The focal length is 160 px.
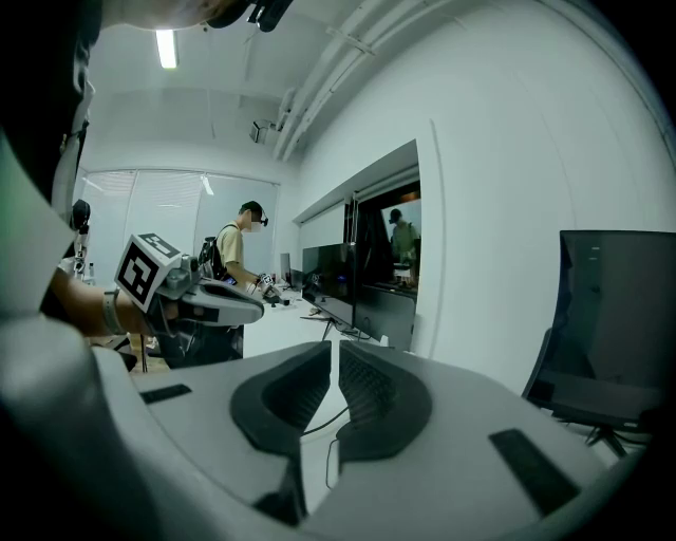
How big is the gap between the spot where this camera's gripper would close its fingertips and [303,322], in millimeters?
897

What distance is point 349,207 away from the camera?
4.714 ft

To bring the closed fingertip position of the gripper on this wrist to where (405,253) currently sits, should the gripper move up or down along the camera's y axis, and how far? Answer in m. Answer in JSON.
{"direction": "up", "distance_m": 0.128}

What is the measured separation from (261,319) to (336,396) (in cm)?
70.7

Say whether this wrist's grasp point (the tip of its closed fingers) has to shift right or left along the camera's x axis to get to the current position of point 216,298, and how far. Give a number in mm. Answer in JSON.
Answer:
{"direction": "left", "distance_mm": 147}

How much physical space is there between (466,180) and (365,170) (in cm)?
68.5

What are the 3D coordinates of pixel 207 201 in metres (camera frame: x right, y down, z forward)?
(-1.850, -0.904, 1.823)

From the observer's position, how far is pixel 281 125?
1.81 m

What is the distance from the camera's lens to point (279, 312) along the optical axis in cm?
107.9

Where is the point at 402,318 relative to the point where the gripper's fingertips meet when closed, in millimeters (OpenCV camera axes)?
(275, 167, 496)

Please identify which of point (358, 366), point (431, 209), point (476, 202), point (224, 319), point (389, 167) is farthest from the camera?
point (389, 167)

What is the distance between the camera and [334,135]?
1423 millimetres

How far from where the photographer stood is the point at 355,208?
1.38 m

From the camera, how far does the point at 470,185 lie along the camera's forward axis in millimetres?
462

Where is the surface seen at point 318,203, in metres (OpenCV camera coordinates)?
(-0.205, -0.680, 1.702)

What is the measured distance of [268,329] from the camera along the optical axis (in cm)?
78.8

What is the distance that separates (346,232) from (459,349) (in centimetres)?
120.7

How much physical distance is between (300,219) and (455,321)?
89.15 inches

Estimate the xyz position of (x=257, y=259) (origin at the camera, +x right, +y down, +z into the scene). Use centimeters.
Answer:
(-120.0, -7.6, 225.3)

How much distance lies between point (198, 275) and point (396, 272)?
106.3 cm

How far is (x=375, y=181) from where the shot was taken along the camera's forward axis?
1110 millimetres

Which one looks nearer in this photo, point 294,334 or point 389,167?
point 294,334

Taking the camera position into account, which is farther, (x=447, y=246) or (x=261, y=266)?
(x=261, y=266)

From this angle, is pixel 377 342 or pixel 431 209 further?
pixel 377 342

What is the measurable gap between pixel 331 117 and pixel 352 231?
1510 mm

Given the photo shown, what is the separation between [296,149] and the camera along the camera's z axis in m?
2.39

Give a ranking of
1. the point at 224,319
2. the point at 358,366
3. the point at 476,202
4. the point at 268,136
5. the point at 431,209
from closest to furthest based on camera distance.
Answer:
the point at 358,366 < the point at 224,319 < the point at 476,202 < the point at 431,209 < the point at 268,136
